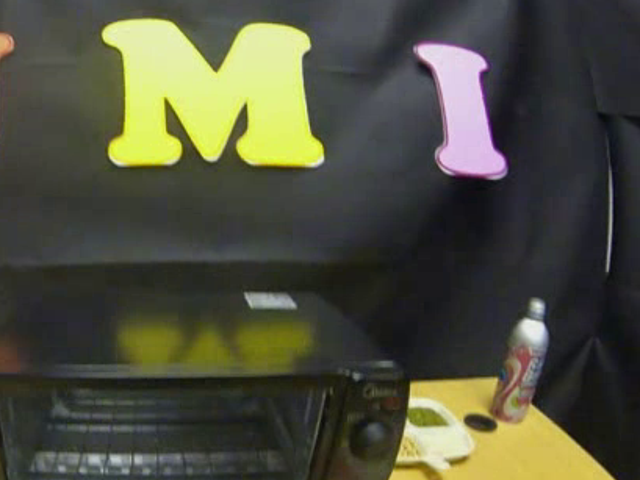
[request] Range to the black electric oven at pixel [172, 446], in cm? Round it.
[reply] About 42 cm
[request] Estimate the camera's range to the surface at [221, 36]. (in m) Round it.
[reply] About 0.76 m
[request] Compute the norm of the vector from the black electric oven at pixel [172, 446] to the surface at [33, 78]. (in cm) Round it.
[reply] About 63 cm
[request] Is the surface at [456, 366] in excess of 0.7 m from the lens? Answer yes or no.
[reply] Yes
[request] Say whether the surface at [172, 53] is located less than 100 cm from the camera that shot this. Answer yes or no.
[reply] Yes
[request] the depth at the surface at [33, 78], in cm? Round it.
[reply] About 65 cm
